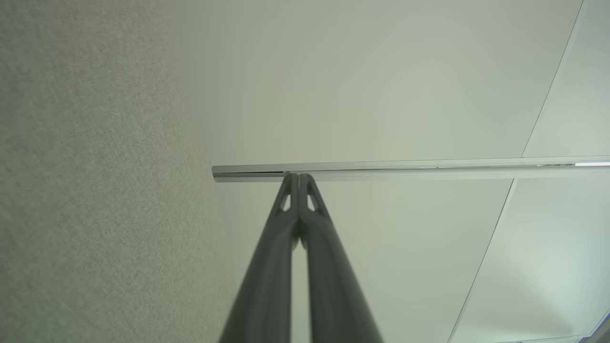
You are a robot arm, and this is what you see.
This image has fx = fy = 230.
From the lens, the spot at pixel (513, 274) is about 96.7 cm away.
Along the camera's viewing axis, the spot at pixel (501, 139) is 72.4 cm out.
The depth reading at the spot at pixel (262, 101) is 65.8 cm.
